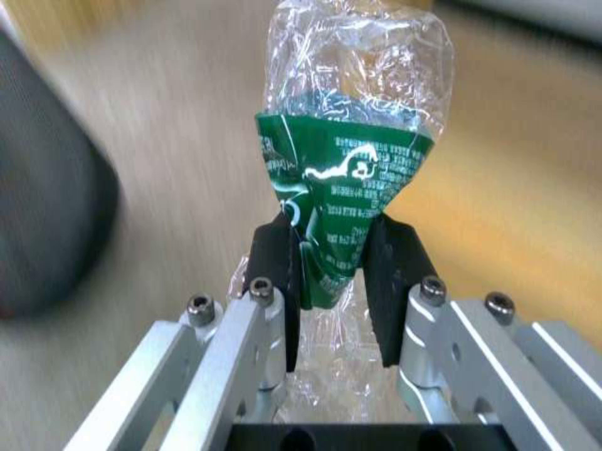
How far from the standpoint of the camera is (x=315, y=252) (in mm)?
112

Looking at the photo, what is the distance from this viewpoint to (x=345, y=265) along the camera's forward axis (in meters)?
0.113
